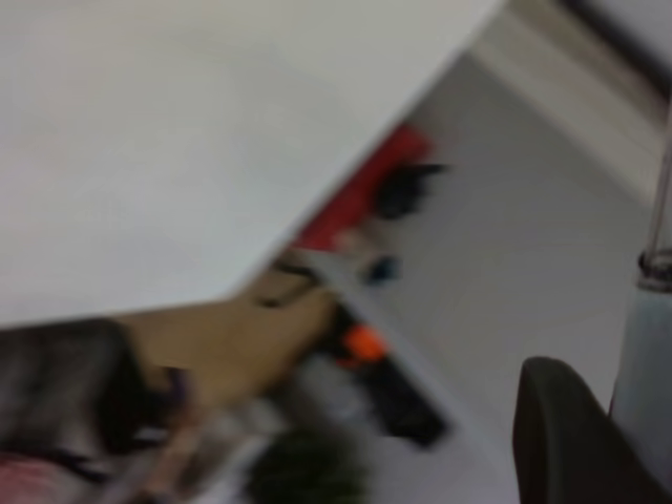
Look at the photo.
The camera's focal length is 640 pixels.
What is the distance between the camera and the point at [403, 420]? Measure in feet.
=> 9.6 feet
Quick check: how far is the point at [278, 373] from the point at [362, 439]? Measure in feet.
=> 1.8 feet
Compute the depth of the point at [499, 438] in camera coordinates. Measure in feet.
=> 4.8 feet
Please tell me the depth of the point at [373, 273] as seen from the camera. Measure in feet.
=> 5.1 feet
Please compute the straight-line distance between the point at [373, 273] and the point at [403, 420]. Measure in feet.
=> 5.1 feet
